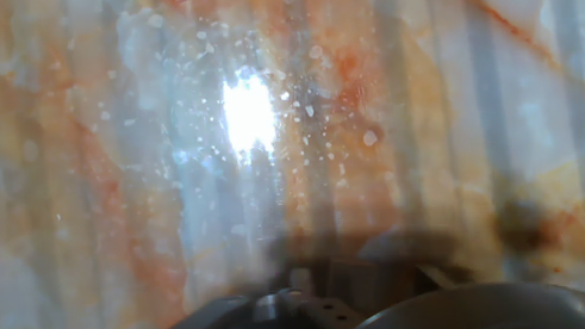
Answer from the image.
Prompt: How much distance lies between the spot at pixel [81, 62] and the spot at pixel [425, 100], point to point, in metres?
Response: 0.172m

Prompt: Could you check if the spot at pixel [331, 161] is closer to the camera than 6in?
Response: no

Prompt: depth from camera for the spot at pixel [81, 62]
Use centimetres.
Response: 26.3cm

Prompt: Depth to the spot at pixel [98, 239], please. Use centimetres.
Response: 26.1cm

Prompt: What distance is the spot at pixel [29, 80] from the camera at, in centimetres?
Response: 26.1cm

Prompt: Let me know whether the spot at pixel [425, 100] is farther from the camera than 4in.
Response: yes

